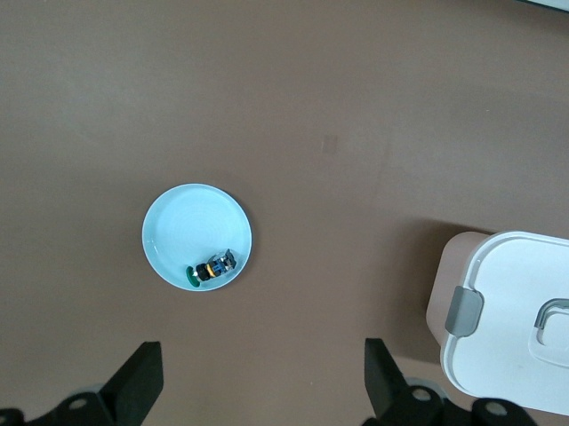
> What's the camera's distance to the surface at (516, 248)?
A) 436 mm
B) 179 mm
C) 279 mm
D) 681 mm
A) 436 mm
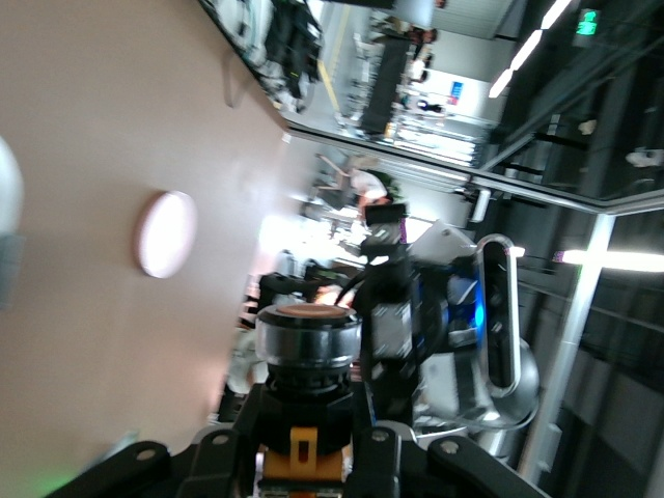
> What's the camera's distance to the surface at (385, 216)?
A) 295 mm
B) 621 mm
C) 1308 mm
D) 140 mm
A) 295 mm
